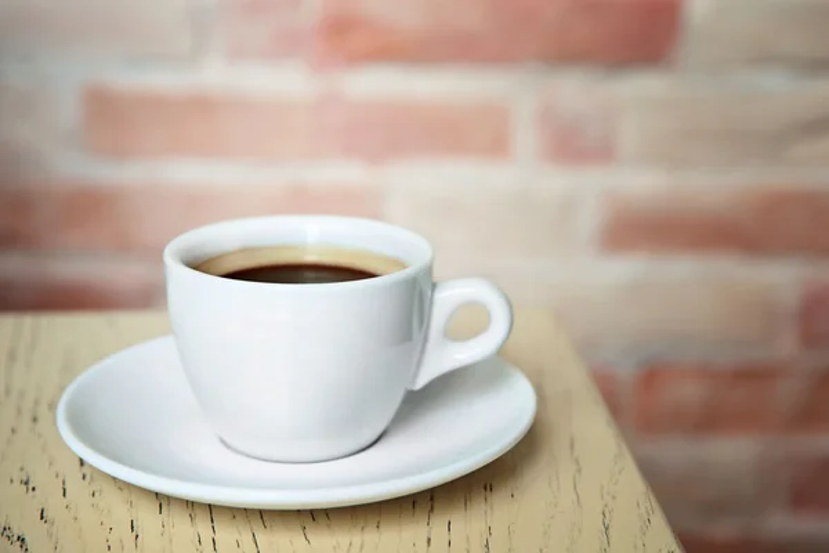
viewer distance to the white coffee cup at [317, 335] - 45.2 cm
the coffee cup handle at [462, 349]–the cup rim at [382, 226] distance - 5.3 cm
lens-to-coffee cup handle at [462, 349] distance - 49.5 cm
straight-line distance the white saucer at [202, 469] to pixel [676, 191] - 36.0 cm
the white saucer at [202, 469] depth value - 46.1 cm
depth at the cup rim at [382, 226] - 51.8 cm
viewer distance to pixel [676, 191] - 74.8 cm
